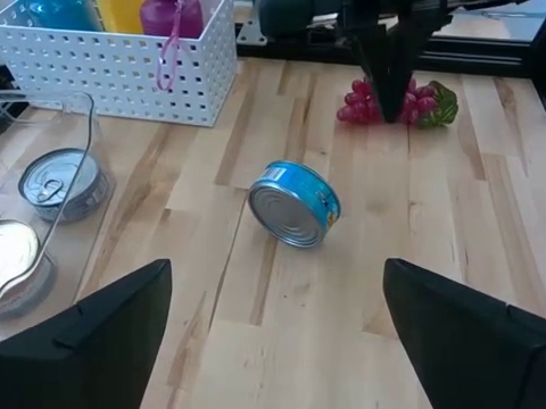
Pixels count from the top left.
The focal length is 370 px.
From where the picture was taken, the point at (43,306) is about 33.0 cm away.
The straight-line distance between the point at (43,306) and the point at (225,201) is 20.8 cm.
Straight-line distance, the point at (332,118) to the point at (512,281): 27.8 cm.
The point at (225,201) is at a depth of 41.2 cm.
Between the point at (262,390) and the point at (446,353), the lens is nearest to the point at (446,353).
